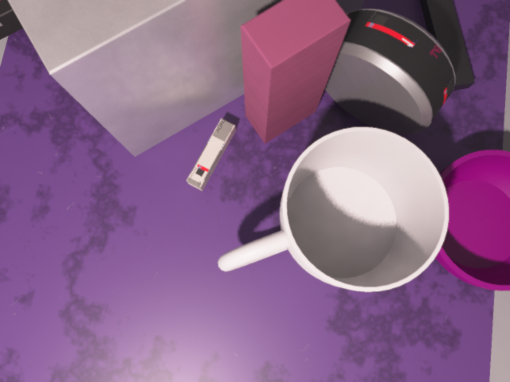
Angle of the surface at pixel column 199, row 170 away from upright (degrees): 90 deg
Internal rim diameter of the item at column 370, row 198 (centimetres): 8.4 centimeters
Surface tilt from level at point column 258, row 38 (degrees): 1 deg
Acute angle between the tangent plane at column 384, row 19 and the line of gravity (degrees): 67 deg
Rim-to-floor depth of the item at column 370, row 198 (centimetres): 7.1 centimeters
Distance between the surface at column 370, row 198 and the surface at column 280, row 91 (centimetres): 11.3 centimeters
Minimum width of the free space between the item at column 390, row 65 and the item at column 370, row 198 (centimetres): 2.6 centimeters
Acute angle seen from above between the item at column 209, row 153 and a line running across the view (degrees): 62 deg
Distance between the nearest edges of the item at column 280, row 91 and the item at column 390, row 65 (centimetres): 0.6 centimeters
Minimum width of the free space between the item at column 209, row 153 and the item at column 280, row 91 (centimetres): 1.2 centimeters
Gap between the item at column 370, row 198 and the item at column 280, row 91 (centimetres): 3.2 centimeters
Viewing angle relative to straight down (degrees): 10 deg
